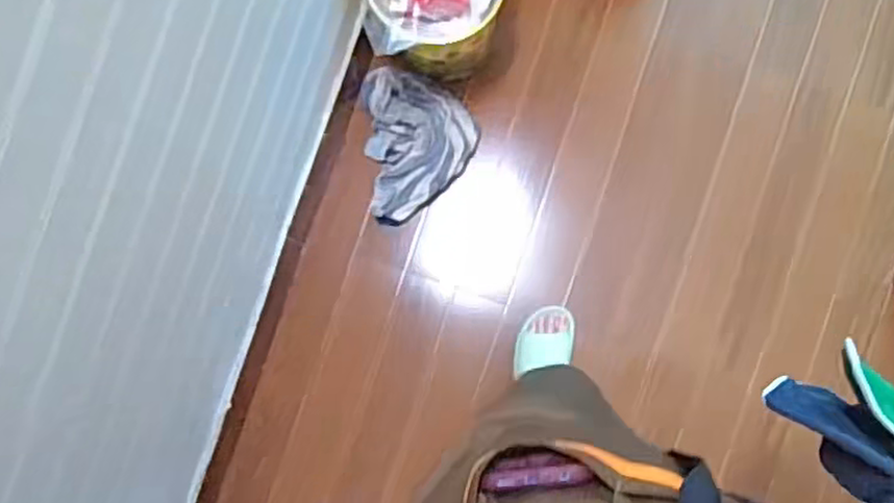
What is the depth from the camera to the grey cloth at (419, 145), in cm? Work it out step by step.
Edge pixels: (396, 66), (396, 227)
True span parallel to the image plane ≈ 30.3 cm
Span in pixels = 227 − 66 = 161 px
Focal length ≈ 730 px
Depth = focal length × true span / span in pixels = 730 × 30.3 / 161 = 137.4 cm
